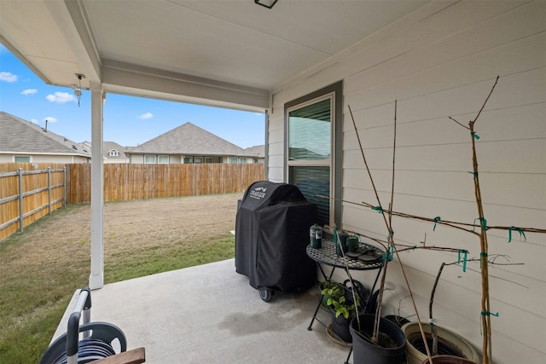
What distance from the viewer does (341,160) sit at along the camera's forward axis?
8.21 ft

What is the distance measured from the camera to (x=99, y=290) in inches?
107

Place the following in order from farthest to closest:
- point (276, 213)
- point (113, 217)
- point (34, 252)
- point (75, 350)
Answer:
1. point (113, 217)
2. point (34, 252)
3. point (276, 213)
4. point (75, 350)

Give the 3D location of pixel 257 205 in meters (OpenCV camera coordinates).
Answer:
(-0.18, 0.27, 2.64)

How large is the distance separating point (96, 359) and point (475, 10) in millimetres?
3007

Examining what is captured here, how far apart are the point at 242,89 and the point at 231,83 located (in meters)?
0.19

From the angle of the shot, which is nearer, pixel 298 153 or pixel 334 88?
pixel 334 88

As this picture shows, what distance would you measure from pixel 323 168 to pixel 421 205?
1.20 meters

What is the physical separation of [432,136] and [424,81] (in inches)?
17.1

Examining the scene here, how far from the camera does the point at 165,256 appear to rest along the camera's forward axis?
390 cm

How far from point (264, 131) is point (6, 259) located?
4.23 meters

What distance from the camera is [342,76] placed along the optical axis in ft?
8.13

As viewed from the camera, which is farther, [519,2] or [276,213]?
[276,213]

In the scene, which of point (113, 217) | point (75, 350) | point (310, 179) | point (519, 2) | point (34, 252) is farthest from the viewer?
point (113, 217)

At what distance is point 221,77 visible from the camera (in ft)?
10.3

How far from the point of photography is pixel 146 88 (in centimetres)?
286

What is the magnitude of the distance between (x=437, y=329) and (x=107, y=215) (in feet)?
23.4

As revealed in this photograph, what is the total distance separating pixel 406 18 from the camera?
184 centimetres

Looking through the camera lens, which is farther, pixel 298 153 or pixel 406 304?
pixel 298 153

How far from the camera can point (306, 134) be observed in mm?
3086

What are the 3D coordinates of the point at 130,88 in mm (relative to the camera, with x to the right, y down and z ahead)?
(-1692, -1118, 2803)

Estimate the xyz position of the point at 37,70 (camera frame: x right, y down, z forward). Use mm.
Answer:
(-2433, -1157, 2436)

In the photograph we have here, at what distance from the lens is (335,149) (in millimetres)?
2568
